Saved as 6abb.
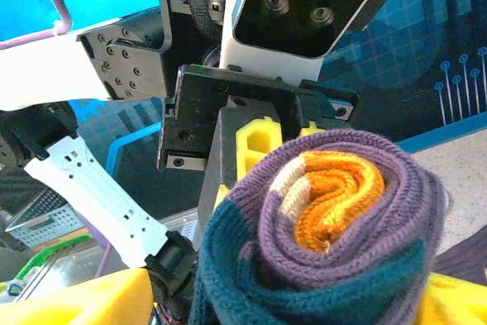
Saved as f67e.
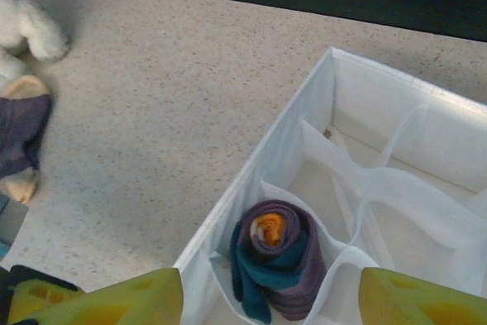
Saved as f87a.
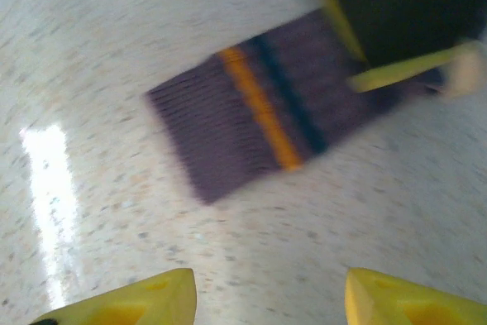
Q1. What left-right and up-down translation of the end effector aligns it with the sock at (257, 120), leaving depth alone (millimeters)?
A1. Left 6 millimetres; up 15 millimetres.

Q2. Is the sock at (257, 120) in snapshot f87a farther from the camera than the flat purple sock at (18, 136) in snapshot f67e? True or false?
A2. False.

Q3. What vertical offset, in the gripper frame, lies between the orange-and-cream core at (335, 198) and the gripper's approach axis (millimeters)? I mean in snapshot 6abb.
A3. Up 32 millimetres.

